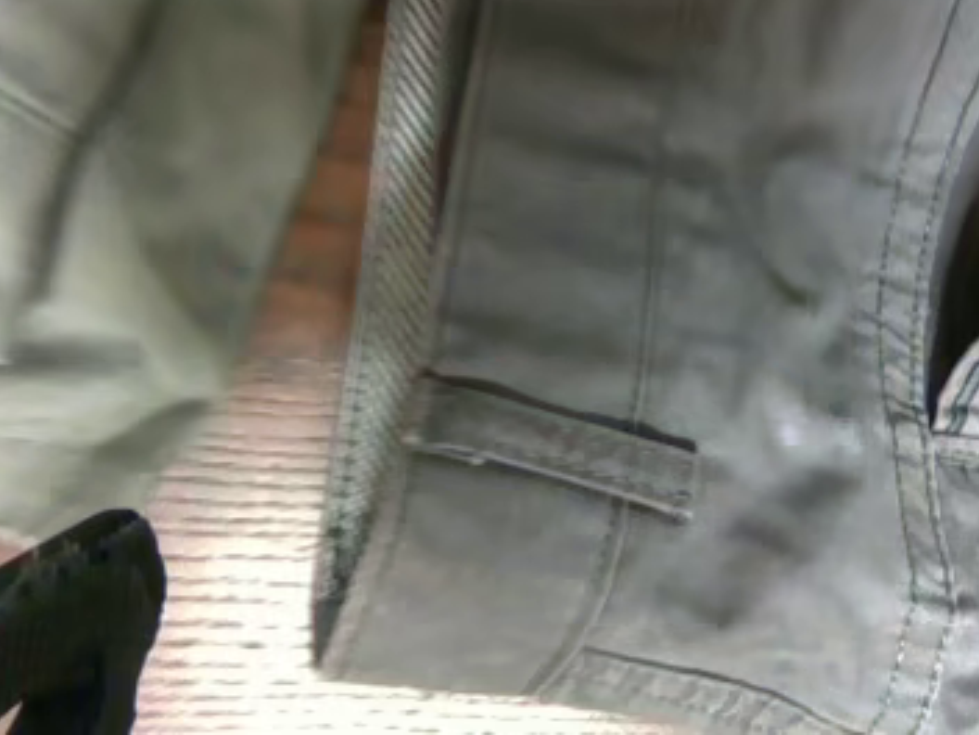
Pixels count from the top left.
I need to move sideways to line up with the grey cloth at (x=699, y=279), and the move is 2 cm right.
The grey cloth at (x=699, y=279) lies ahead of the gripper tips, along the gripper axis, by 9 cm.
